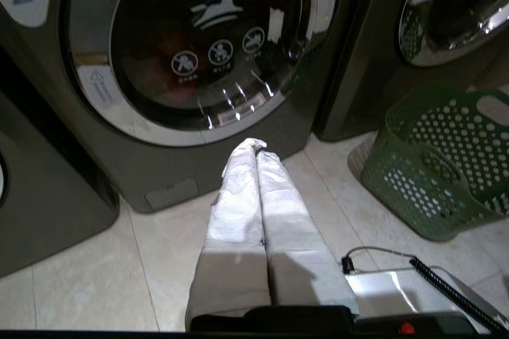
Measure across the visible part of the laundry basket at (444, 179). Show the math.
Actual size ~ 44.9 cm
Edge pixels: (444, 87), (444, 240)
Size in the image = 240 - 87 = 153 px
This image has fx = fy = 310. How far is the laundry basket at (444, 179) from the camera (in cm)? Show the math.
Depth = focal length * actual size / size in the image = 310 * 44.9 / 153 = 91.0 cm
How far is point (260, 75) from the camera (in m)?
0.712
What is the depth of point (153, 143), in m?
0.705
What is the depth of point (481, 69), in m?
1.066
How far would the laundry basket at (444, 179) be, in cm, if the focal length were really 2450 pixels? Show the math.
Depth = focal length * actual size / size in the image = 2450 * 44.9 / 153 = 719.0 cm
